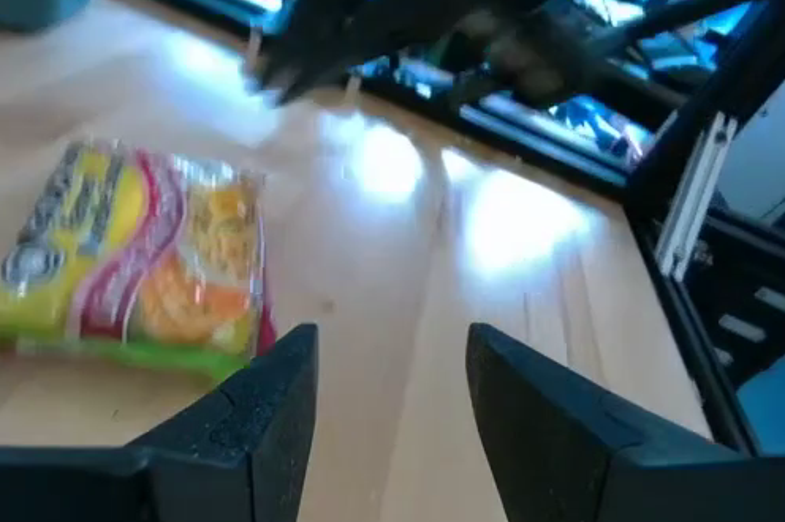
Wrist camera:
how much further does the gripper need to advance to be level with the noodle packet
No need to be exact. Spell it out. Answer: six centimetres
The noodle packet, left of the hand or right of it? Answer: left
